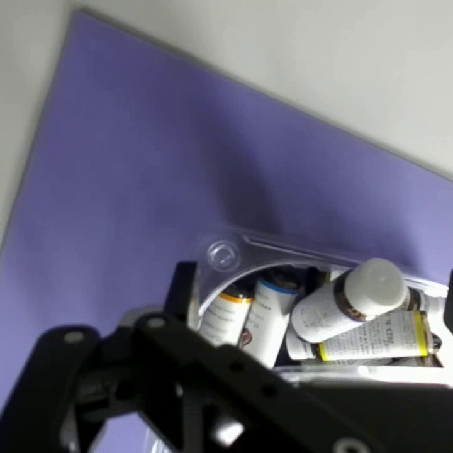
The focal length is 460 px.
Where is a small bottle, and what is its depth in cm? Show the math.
Location: (369, 291)
Opposite edges: (336, 279), (359, 325)
Apparent span = √((359 - 336)² + (325 - 279)²) = 51 px
True span ≈ 2.4 cm
Distance = focal length · true span / apparent span = 460 · 2.4 / 51 = 21.6 cm
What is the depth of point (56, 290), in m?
0.27
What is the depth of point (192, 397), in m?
0.09
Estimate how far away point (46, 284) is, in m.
0.27
